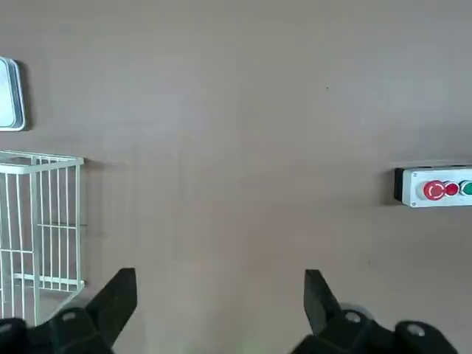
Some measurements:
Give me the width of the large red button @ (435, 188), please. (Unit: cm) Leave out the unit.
3.9

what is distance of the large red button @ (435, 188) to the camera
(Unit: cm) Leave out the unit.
53.3

